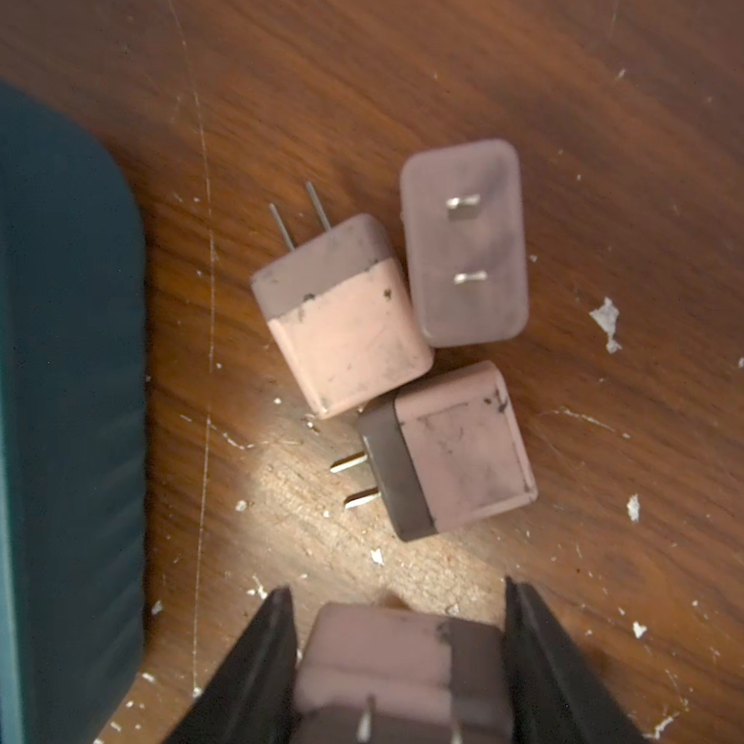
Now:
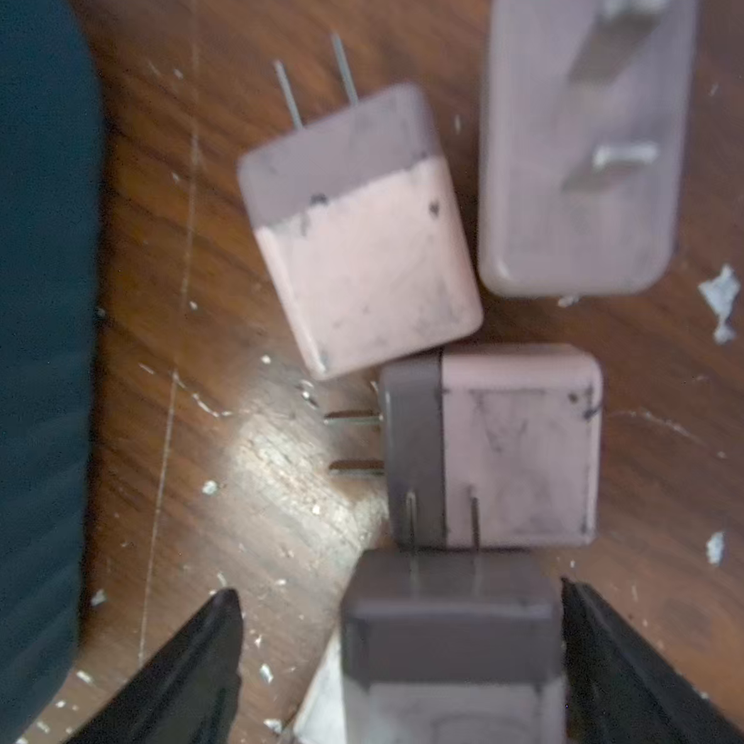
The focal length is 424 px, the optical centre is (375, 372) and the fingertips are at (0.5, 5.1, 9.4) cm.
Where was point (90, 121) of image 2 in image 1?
[137, 244]
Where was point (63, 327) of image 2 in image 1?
[125, 397]
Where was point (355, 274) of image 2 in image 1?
[338, 343]
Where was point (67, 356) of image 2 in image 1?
[128, 417]
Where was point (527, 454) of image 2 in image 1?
[470, 449]
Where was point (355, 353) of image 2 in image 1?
[345, 397]
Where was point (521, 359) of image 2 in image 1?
[448, 384]
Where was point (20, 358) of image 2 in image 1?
[103, 423]
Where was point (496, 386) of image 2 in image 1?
[434, 409]
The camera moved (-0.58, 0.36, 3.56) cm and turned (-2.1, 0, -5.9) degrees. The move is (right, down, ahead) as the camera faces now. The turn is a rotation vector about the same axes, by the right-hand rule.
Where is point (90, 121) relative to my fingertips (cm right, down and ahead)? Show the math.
In image 1: (137, 244)
Lens distortion: small, but non-square pixels can throw off triangulation
Depth ~ 9.8 cm
Right of the camera ~ -6.7 cm
Down from the camera ~ -5.5 cm
Offset = (right, down, depth) - fingertips = (-6.7, -5.5, 9.8) - (0.5, 5.1, 9.4) = (-7.2, -10.6, 0.4) cm
Is that point where the fingertips would close? no
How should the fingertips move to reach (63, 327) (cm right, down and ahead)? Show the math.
In image 1: (125, 397)
Lens distortion: small
With the camera's turn undone = (125, 397) rotated by (2.1, 0, 5.9) degrees = (125, 356)
Parallax in x = 125 - 63 = 62 px
Pixels from centre = 125 - 375 = -250 px
Depth = (focal length * move right - pixels from centre * move ahead) / parallax = (424 * (-0.58) - (-250) * 3.56) / 62 = (-245.92 - (-890)) / 62 = 644.08 / 62 = 10.4 cm
Right of the camera = (x - centre x) * depth / focal length = (63 - 375) * 10.4 / 424 = -7.7 cm
Down from the camera = (y - centre y) * depth / focal length = (327 - 372) * 10.4 / 424 = -1.1 cm
Offset = (right, down, depth) - fingertips = (-7.7, -1.1, 10.4) - (0.5, 5.1, 9.4) = (-8.2, -6.2, 1.0) cm
Is that point where the fingertips would close? no
